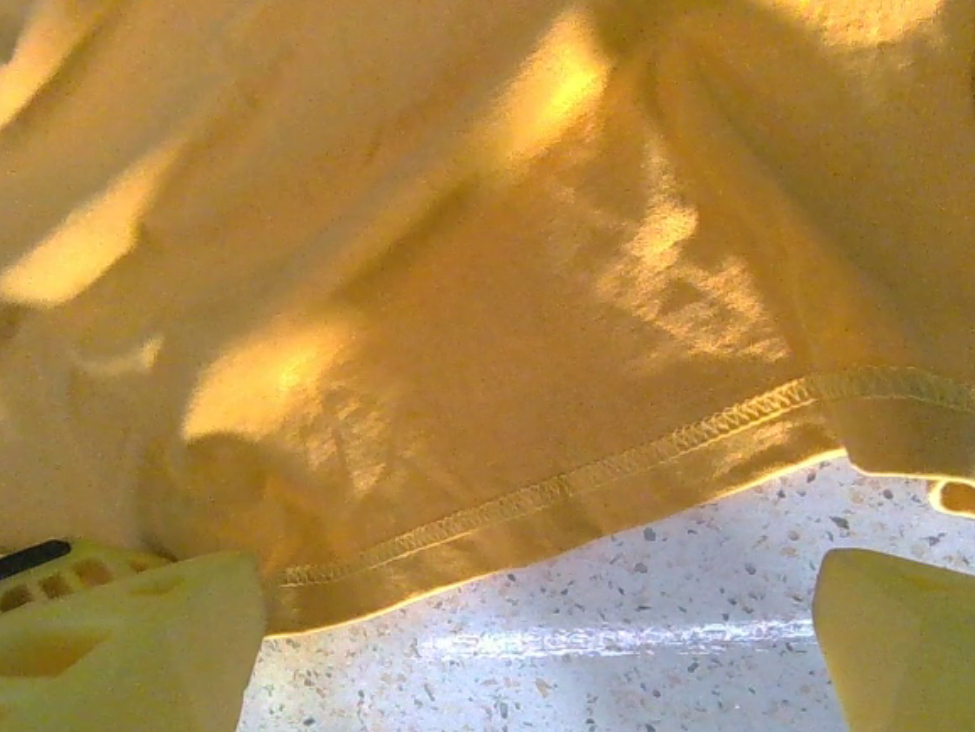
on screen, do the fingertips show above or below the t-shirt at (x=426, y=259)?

below

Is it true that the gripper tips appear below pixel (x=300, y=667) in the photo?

no

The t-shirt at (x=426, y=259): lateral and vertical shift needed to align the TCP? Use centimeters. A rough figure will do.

left by 3 cm, up by 0 cm

